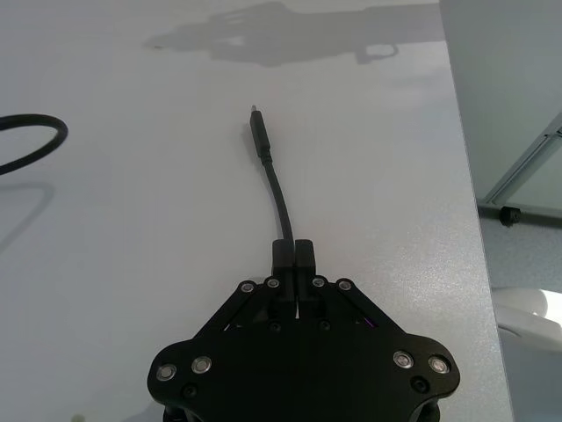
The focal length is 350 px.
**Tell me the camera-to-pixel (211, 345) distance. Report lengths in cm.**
11.1 cm

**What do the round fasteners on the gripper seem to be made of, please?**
They seem to be made of metal.

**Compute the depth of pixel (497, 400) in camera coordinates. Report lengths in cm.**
14.1 cm

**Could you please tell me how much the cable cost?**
I'm sorry, but the cable's price can't be told from this photo.

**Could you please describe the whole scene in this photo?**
A black two-fingered gripper reaches over a pale tabletop, with a thin black cable ending in a small connector stretching out from between its fingertips. A curved length of black cord is visible at the left edge, and a shadow falls across the top of the table. Beyond the table's right edge, the floor and part of a white object can be seen.

